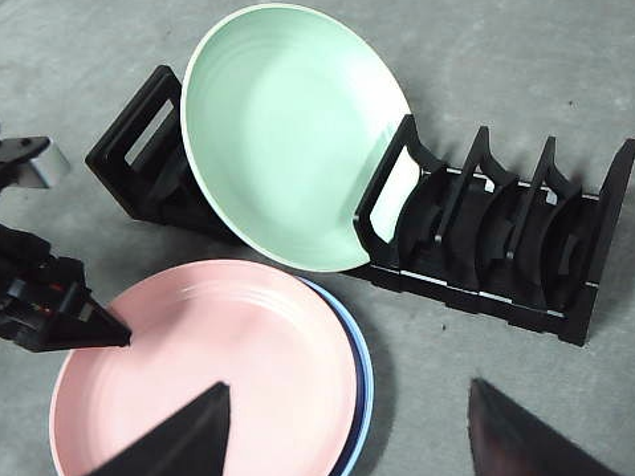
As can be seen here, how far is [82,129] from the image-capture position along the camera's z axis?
655 millimetres

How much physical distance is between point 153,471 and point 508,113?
502mm

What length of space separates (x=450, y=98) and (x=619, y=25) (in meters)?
0.17

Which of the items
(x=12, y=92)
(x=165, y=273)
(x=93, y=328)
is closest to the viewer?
(x=93, y=328)

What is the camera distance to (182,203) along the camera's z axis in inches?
20.36

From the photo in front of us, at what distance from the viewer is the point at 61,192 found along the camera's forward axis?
1.983ft

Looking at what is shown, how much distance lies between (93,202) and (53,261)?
216 millimetres

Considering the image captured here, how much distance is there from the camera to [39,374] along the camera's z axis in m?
0.49

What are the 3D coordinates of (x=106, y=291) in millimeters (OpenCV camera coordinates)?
(-180, 46, 521)

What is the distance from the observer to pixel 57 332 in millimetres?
383

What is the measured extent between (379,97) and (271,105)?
0.09 meters

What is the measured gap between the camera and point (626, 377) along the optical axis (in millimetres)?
378

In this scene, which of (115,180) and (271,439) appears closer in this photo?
(271,439)

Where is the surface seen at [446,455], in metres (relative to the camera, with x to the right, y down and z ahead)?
(0.083, 0.140, 0.378)

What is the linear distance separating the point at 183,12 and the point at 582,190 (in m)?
0.52

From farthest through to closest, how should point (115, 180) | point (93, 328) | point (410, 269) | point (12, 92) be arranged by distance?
1. point (12, 92)
2. point (115, 180)
3. point (410, 269)
4. point (93, 328)

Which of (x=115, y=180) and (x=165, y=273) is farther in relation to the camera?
(x=115, y=180)

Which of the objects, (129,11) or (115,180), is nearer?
(115,180)

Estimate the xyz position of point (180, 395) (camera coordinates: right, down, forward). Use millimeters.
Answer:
(-99, 115, 439)

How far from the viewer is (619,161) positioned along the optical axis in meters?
0.38

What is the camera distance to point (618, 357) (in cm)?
38.7

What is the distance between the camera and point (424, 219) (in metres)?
0.46

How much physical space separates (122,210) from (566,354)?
406 millimetres
